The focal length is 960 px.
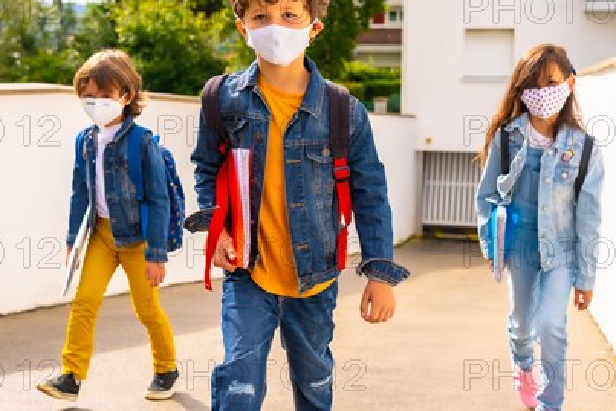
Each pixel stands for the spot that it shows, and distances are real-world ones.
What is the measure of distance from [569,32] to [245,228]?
19.3m

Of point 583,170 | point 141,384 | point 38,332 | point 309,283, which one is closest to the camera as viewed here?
point 309,283

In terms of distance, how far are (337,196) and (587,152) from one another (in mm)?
1524

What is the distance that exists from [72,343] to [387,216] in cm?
208

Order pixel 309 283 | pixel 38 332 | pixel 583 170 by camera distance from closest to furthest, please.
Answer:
pixel 309 283 < pixel 583 170 < pixel 38 332

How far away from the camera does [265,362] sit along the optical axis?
3.40 m

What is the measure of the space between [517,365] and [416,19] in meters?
17.5

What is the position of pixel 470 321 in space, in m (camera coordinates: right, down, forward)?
(1.29, 0.92, 7.72)

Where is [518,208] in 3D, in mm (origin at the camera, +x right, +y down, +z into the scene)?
(1004, 14, 4594)

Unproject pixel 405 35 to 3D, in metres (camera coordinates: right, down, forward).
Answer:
(2.24, -3.88, 21.93)

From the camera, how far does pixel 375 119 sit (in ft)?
56.5

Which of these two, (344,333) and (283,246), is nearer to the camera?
(283,246)

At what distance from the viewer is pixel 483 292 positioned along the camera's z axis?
10493mm

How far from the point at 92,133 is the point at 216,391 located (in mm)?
2023

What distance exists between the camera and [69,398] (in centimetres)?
469

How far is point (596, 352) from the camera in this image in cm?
628

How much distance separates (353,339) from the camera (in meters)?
6.52

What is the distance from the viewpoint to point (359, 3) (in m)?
24.9

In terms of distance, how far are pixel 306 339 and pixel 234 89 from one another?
0.95 m

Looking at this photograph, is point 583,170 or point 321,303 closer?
point 321,303

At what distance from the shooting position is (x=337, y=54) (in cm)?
2431

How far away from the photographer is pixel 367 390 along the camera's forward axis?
519 cm

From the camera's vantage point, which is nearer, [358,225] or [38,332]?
[358,225]
